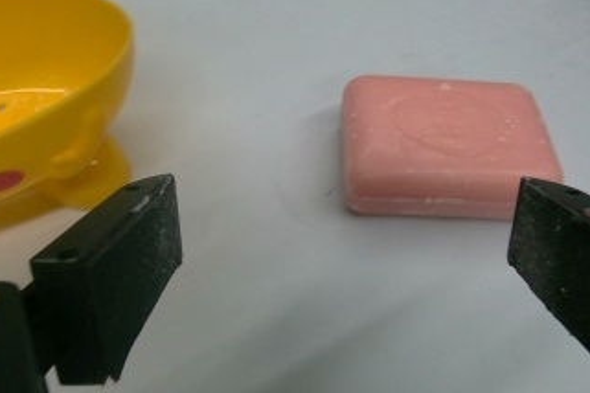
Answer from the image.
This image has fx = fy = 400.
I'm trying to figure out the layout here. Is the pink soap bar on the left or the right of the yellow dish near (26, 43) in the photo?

right

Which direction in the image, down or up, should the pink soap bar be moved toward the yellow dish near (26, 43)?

up

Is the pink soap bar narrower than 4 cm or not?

no

